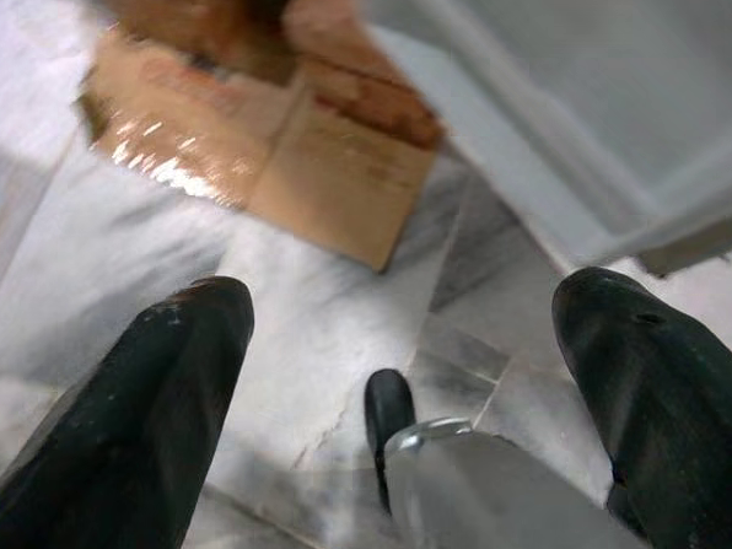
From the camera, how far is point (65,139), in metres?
Depth: 0.785 m.
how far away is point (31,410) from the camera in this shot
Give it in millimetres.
I'd estimate 711 mm.
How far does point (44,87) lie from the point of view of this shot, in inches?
Approximately 31.8 in.
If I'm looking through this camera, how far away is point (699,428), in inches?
Approximately 2.4 in.
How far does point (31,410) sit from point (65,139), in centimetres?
Approximately 41.2 cm.
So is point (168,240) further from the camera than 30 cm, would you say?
yes
